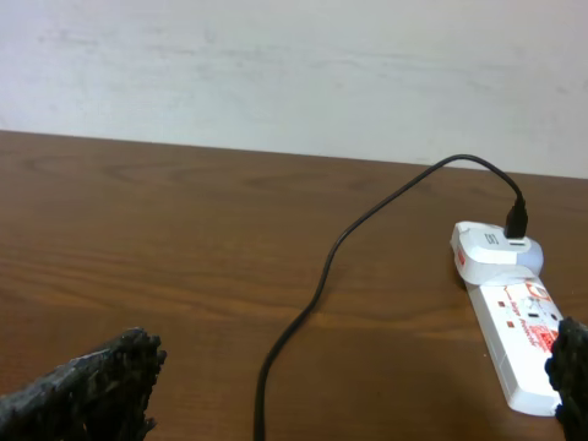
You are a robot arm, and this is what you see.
Question: Left or right of the gripper: the white adapter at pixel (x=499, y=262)?
Answer: Right

Question: Distance the end effector must still advance to come level with the white adapter? Give it in inches.
Answer: ~8.2 inches

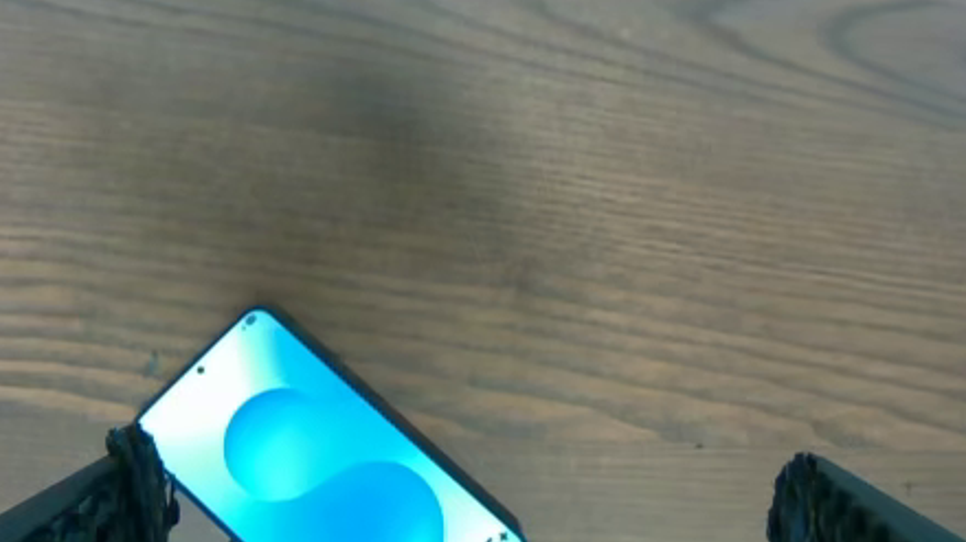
Question: Left or right of the gripper: the phone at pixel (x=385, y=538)?
Answer: Left

Question: Distance the end effector must still advance to come level with the phone? Give it in inches.
Answer: ~5.2 inches

